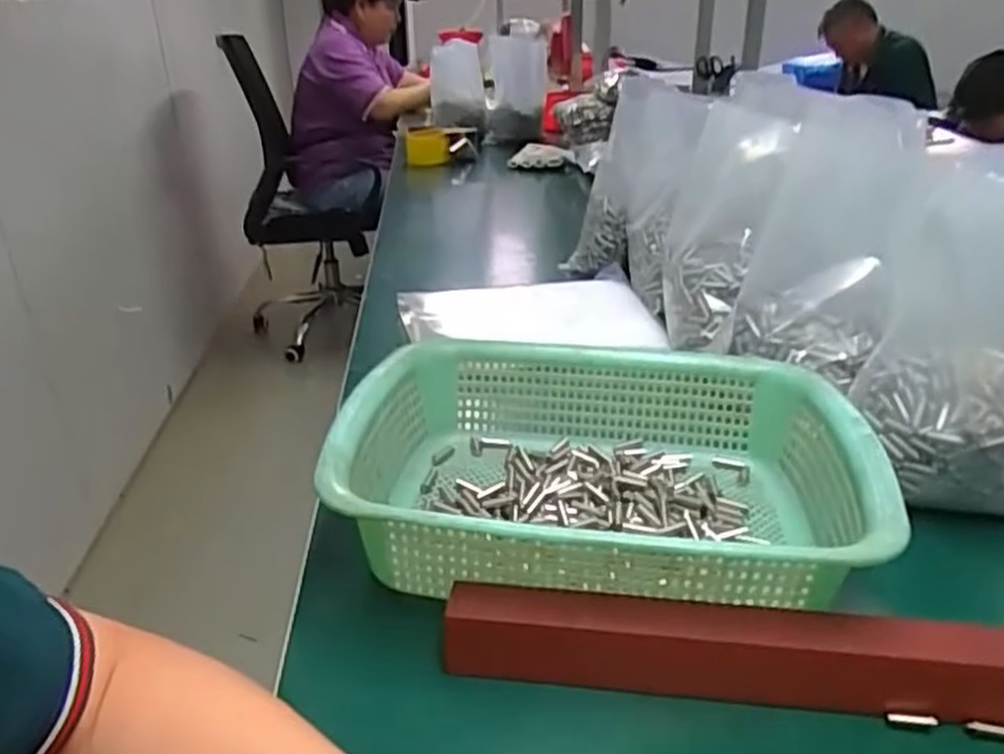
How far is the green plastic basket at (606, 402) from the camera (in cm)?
47.1
